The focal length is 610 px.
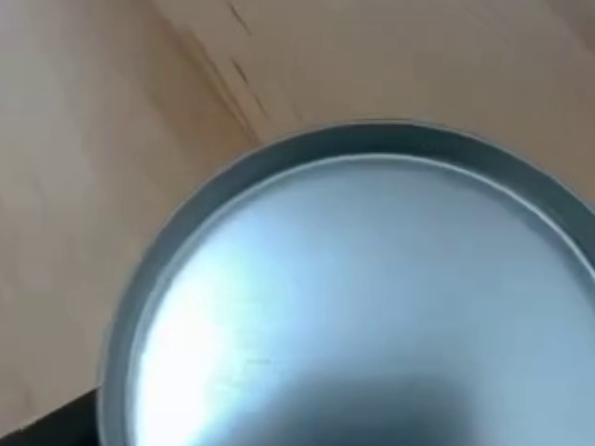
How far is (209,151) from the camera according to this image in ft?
0.642

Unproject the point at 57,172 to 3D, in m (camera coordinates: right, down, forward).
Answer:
(-0.076, -0.016, 0.197)

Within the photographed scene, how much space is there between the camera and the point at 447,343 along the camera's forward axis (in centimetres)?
7.5

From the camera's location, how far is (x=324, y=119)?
19.7cm

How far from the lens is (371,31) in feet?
0.688

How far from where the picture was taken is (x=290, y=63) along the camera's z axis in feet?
0.678

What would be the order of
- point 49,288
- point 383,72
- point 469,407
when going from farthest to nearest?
point 383,72 → point 49,288 → point 469,407

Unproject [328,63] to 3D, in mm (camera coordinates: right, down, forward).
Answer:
(10, -52, 206)

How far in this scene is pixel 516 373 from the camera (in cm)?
7.3

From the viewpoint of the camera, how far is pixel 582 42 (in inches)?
7.95

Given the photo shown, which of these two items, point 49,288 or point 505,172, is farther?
point 49,288

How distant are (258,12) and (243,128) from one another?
0.046 meters

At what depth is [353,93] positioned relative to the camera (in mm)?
200

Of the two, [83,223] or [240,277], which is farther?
[83,223]

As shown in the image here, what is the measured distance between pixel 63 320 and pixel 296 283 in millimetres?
121

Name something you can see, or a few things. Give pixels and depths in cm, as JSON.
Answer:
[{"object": "silver-topped can", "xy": [388, 428], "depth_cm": 7.3}]

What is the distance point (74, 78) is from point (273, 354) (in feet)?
0.545

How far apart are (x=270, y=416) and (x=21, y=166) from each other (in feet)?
0.513
